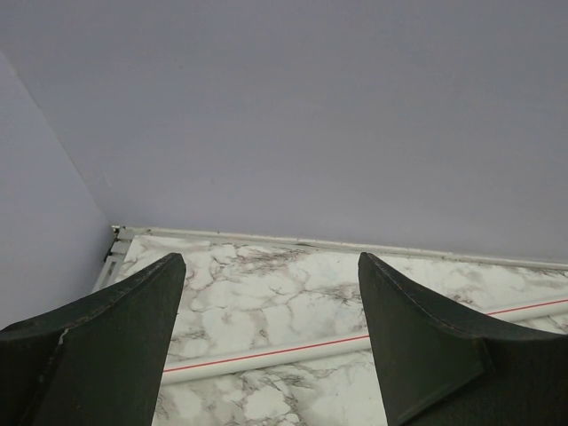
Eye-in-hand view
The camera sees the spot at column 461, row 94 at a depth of 37.8 cm.
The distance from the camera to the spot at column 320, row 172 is 49.2 cm.
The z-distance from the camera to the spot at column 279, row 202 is 55.3 cm.
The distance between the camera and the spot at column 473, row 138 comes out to 42.1 cm.
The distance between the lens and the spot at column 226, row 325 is 51.9 cm.
